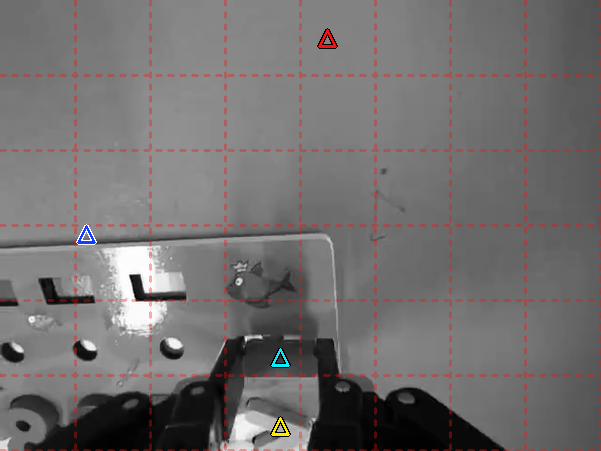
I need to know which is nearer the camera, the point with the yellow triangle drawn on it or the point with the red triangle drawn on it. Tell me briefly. That's the point with the red triangle drawn on it.
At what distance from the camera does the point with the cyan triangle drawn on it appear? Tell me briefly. Depth: 14.9cm.
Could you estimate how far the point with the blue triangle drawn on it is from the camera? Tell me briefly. Its depth is about 16.9cm.
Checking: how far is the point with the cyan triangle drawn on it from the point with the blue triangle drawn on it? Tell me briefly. Straight line: 10.7cm.
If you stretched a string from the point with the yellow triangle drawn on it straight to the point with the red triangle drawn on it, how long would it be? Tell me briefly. That's roughly 17.8cm.
